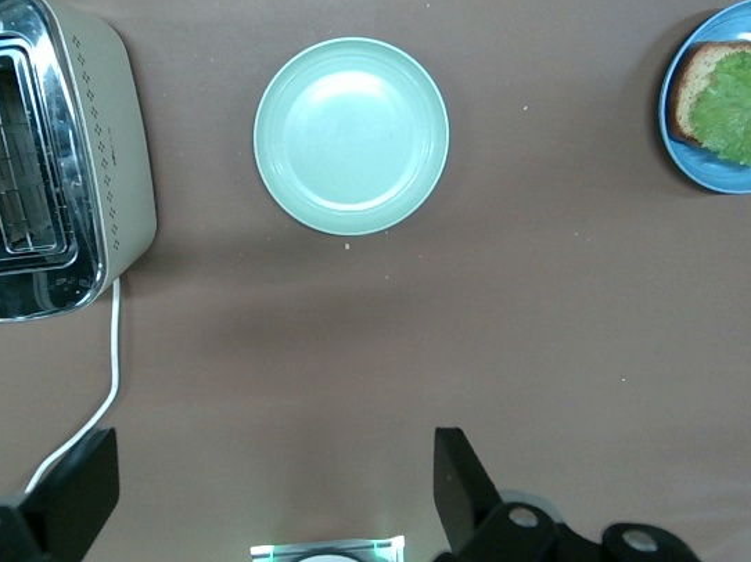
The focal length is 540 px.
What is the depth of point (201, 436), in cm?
64.4
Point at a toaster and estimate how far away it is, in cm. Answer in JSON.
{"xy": [35, 74], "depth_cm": 37.0}
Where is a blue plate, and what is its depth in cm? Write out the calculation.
Position in the image: (352, 126)
Edges: (351, 38), (351, 234)
Span in pixels = 234 − 38 = 196 px
True span ≈ 19.9 cm
Distance from the camera = focal length × true span ÷ span in pixels = 540 × 19.9 ÷ 196 = 54.8 cm
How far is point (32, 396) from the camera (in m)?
0.624
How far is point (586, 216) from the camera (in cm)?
59.7
